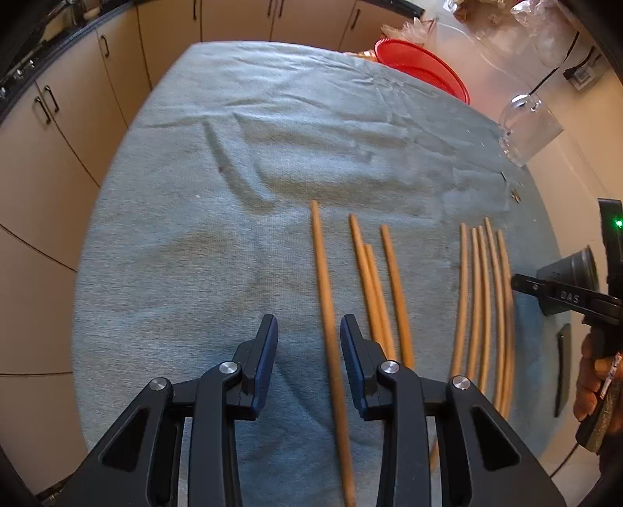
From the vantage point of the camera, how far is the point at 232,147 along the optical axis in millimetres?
175

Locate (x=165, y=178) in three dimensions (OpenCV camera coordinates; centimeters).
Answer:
(-11.1, -6.4, 15.4)

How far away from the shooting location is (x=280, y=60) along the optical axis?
0.241 metres

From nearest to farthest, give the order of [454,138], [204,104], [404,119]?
[204,104]
[404,119]
[454,138]

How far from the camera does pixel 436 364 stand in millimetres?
156

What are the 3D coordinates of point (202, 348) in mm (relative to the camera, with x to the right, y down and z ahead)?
(-64, 53, 126)

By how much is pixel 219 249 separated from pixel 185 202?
4.6 centimetres

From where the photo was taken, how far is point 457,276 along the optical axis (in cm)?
18.6

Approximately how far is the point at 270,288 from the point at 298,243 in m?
0.037

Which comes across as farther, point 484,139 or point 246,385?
point 484,139

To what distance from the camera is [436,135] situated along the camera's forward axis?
25.3 cm

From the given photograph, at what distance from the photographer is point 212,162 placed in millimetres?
166

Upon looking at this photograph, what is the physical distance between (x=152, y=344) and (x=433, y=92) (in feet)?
1.697

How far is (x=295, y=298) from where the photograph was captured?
0.489 feet

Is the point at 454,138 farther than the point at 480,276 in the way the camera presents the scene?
Yes

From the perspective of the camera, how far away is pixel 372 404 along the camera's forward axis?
63 mm

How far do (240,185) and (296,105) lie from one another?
119mm
